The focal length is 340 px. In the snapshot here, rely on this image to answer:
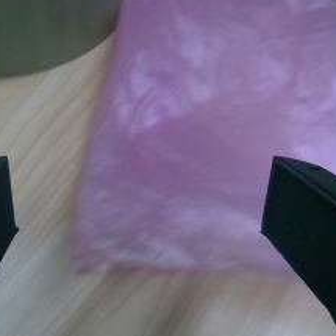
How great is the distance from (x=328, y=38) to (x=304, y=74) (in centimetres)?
4.1

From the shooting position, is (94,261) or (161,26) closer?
(94,261)

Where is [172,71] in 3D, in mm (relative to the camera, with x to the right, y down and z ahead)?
(2, -56, 198)

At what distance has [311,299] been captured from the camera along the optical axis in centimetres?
14.7

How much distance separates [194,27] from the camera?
0.711ft

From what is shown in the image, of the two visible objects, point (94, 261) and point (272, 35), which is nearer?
point (94, 261)

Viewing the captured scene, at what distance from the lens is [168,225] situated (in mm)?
155

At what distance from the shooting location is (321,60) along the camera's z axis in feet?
0.722

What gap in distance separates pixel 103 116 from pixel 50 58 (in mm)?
51

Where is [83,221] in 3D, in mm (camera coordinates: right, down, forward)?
(-39, 24, 151)

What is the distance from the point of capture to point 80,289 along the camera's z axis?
5.31 inches

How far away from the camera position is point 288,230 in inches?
3.74

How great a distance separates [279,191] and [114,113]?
10.7 cm

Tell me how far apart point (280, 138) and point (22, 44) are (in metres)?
0.145

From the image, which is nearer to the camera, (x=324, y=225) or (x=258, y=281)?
(x=324, y=225)

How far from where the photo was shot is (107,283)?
0.138 m

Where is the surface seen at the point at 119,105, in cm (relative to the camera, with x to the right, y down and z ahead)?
(-2.7, -3.4, 18.3)

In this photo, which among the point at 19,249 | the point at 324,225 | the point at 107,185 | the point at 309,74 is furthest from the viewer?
the point at 309,74

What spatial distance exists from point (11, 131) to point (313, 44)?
189 mm

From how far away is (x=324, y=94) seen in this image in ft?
0.674

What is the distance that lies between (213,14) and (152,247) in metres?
0.157

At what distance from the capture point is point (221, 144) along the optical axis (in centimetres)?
17.8

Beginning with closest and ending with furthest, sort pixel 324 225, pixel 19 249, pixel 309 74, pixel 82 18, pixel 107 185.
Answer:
1. pixel 324 225
2. pixel 19 249
3. pixel 107 185
4. pixel 82 18
5. pixel 309 74
